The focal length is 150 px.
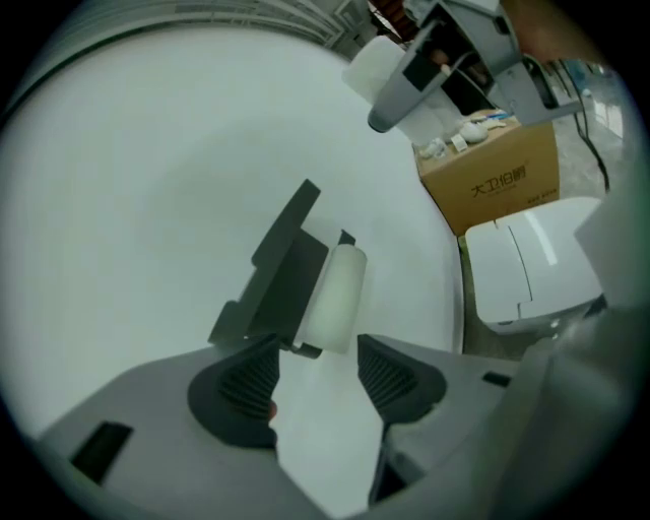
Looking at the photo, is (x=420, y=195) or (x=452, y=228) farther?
(x=452, y=228)

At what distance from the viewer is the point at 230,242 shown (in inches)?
6.82

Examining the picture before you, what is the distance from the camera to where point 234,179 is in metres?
0.19

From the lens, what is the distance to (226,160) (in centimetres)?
18.6

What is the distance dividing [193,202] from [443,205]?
0.98 meters

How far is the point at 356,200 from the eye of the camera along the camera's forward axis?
32.5 centimetres

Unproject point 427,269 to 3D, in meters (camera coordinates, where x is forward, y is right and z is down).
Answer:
(0.450, 0.333, 0.033)

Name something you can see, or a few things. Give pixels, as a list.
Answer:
- holder (283,267)

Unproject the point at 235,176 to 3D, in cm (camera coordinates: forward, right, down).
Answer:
(19.0, -13.3, -12.3)

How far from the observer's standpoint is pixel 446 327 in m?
0.48

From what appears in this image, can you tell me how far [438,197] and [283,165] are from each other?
31.22 inches

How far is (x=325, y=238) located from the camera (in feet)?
0.84

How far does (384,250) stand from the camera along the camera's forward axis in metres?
0.34

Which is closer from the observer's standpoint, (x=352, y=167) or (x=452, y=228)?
(x=352, y=167)

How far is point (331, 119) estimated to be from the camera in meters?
0.37

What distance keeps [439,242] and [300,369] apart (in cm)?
69.8

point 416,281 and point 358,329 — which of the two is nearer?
point 358,329

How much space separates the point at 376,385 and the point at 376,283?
0.24m
